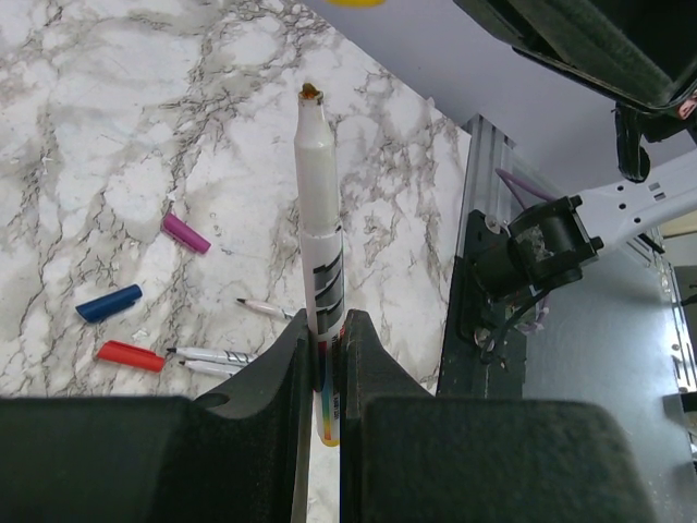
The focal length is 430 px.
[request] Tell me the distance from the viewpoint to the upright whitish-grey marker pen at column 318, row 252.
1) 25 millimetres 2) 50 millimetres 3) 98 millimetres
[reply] 3) 98 millimetres
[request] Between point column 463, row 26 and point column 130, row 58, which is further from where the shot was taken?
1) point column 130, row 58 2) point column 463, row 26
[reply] 2) point column 463, row 26
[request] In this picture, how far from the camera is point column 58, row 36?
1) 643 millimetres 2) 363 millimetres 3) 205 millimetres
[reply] 2) 363 millimetres
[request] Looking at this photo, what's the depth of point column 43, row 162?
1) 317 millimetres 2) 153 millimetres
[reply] 1) 317 millimetres
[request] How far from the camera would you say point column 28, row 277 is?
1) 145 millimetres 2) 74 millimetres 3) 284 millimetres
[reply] 3) 284 millimetres
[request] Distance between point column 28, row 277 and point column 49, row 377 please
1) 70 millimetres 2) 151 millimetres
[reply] 1) 70 millimetres
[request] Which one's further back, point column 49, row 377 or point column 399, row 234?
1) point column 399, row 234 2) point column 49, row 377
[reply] 1) point column 399, row 234
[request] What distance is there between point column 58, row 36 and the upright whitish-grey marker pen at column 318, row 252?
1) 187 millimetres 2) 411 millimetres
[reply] 2) 411 millimetres
